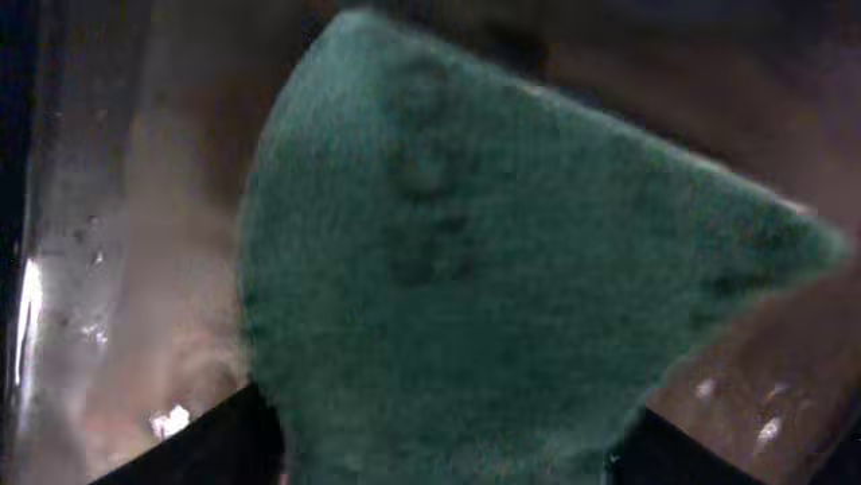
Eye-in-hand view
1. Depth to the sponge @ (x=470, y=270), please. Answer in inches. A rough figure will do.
3 inches
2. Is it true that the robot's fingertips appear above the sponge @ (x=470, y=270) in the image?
No
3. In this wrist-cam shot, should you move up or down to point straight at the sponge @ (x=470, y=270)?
Up
